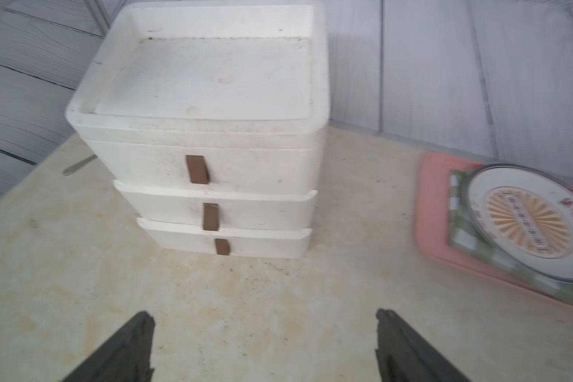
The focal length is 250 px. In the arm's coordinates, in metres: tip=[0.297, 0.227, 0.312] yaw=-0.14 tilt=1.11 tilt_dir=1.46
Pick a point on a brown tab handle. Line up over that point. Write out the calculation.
Brown tab handle: pixel (196, 168)
Spot straight below the gripper: (282, 355)
Error right in the picture ~ -0.083 m
Error up in the picture ~ 0.144 m
Picture right, in the arm's axes = (cos(yaw), sin(yaw)) = (cos(-0.14), sin(-0.14)) = (0.990, -0.140)
Picture up, in the arm's axes = (-sin(yaw), cos(yaw)) = (0.140, 0.990)
Move = error right * picture right + error up * picture up = -0.083 * (0.990, -0.140) + 0.144 * (0.140, 0.990) = (-0.062, 0.154) m
New position = tip + move = (0.297, 0.227) + (-0.062, 0.154) = (0.235, 0.381) m
Distance to move = sqrt((-0.062)**2 + 0.154**2) = 0.166 m
Lined up already (within 0.02 m)? 0.166 >= 0.02, so no
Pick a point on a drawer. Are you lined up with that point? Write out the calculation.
Drawer: pixel (255, 168)
Spot straight below the gripper: (282, 355)
Error right in the picture ~ -0.020 m
Error up in the picture ~ 0.143 m
Picture right, in the arm's axes = (cos(yaw), sin(yaw)) = (cos(-0.14), sin(-0.14)) = (0.990, -0.140)
Picture up, in the arm's axes = (-sin(yaw), cos(yaw)) = (0.140, 0.990)
Move = error right * picture right + error up * picture up = -0.020 * (0.990, -0.140) + 0.143 * (0.140, 0.990) = (0.000, 0.144) m
New position = tip + move = (0.297, 0.227) + (0.000, 0.144) = (0.297, 0.371) m
Distance to move = sqrt(0.000**2 + 0.144**2) = 0.144 m
Lined up (within 0.02 m)? 0.144 >= 0.02, so no
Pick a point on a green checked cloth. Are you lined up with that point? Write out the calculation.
Green checked cloth: pixel (463, 242)
Spot straight below the gripper: (282, 355)
Error right in the picture ~ 0.289 m
Error up in the picture ~ 0.137 m
Picture right, in the arm's axes = (cos(yaw), sin(yaw)) = (cos(-0.14), sin(-0.14)) = (0.990, -0.140)
Picture up, in the arm's axes = (-sin(yaw), cos(yaw)) = (0.140, 0.990)
Move = error right * picture right + error up * picture up = 0.289 * (0.990, -0.140) + 0.137 * (0.140, 0.990) = (0.305, 0.095) m
New position = tip + move = (0.297, 0.227) + (0.305, 0.095) = (0.602, 0.322) m
Distance to move = sqrt(0.305**2 + 0.095**2) = 0.319 m
Lined up (within 0.02 m)? 0.319 >= 0.02, so no
